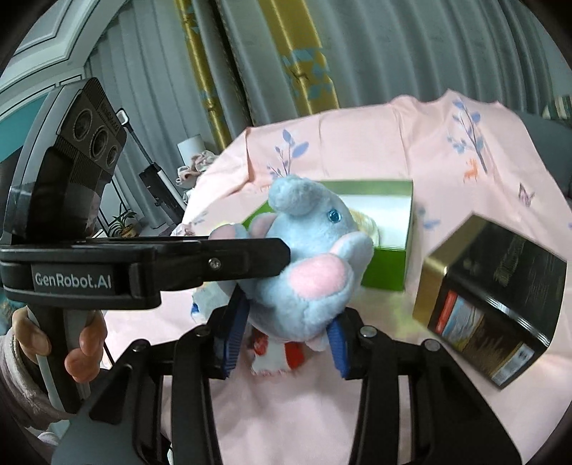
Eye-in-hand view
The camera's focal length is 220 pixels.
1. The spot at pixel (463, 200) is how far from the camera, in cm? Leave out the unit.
34.5
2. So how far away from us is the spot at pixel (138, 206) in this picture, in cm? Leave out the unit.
201.8
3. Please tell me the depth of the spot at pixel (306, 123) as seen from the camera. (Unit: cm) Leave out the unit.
64.1
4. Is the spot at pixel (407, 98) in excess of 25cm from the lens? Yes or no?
Yes.
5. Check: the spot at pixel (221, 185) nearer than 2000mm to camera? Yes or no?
Yes.
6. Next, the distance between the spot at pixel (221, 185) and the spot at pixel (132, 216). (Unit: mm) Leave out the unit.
1983
